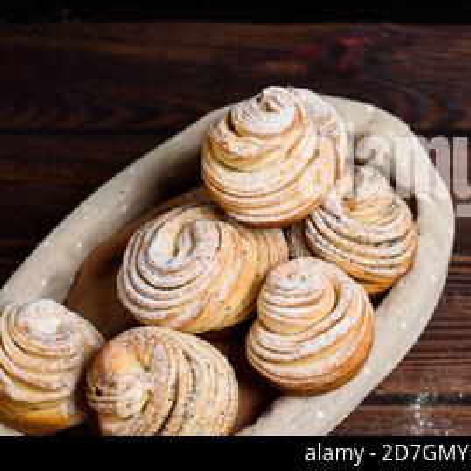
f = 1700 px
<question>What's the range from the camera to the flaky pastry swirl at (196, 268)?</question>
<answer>The range from the camera to the flaky pastry swirl at (196, 268) is 90.2cm.</answer>
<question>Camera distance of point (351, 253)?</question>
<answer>The camera sees point (351, 253) at a depth of 94.2cm.</answer>
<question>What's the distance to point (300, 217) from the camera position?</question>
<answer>The estimated depth of point (300, 217) from the camera is 93.9cm.</answer>
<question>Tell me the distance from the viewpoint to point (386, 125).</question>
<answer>The range from the camera to point (386, 125) is 103.0cm.</answer>
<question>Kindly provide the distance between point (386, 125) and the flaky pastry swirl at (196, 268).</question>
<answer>A string stretched from point (386, 125) to the flaky pastry swirl at (196, 268) would measure 18.2cm.</answer>
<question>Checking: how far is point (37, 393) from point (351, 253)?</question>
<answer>Between point (37, 393) and point (351, 253), the distance is 18.6cm.</answer>
